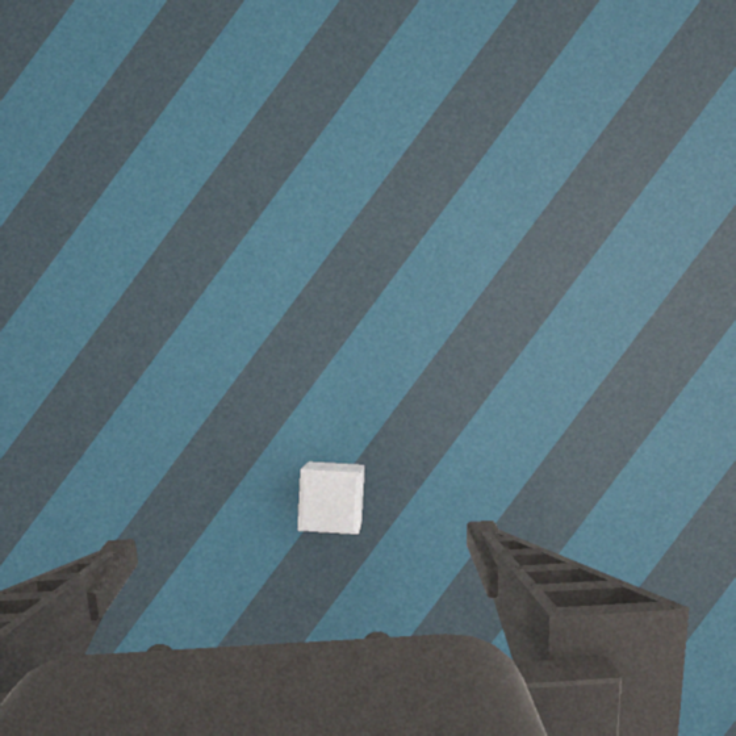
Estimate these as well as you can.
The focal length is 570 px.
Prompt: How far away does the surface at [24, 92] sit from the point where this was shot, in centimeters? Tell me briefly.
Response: Somewhere near 21.0 cm.

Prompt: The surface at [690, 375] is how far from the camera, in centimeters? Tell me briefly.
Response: About 19.7 cm from the camera.

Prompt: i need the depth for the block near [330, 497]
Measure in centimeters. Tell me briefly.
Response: Maybe 18.2 cm.

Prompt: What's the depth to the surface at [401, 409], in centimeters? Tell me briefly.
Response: Around 20.1 cm.

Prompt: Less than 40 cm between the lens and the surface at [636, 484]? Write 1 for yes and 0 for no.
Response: 1

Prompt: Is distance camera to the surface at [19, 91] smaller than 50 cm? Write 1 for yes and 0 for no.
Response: 1

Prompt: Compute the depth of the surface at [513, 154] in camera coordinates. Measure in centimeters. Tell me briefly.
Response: The depth is 20.1 cm.

